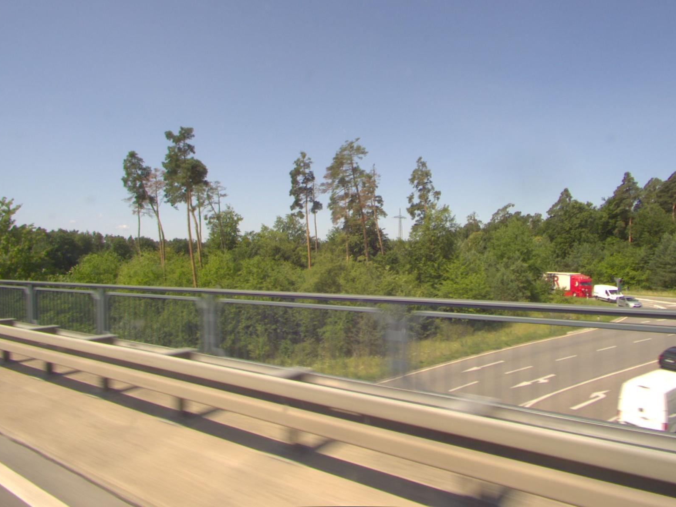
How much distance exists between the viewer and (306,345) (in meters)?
37.9

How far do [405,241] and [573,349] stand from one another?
30331mm

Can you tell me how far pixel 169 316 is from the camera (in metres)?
5.35

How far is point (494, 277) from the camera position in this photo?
2553 inches

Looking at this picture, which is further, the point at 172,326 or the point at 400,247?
the point at 400,247

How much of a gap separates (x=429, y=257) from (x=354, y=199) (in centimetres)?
1500

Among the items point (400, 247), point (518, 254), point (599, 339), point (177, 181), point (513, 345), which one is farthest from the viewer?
point (518, 254)

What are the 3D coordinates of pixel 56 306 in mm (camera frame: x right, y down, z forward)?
(-4713, 858, 7041)

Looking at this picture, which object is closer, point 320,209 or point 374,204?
point 320,209

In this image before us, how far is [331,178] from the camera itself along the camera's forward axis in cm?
6640

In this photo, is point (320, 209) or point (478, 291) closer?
point (478, 291)

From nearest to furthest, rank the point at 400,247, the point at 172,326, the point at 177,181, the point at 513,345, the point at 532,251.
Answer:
the point at 172,326 → the point at 513,345 → the point at 177,181 → the point at 400,247 → the point at 532,251

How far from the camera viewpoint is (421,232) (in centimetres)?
6088

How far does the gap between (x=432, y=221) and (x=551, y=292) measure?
3540cm

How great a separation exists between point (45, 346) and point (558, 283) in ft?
278

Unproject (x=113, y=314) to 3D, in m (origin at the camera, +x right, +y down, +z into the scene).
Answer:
(-3.26, 0.85, 6.11)

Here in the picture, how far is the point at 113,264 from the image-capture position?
59.7 m

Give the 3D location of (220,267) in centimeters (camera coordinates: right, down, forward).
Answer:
(-1468, 172, 5230)

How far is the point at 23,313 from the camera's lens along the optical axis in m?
7.88

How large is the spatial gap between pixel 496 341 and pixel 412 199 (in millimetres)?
35811

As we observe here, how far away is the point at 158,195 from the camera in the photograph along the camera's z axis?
68.6m

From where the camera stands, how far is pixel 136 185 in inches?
2252

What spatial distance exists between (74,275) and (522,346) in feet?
190
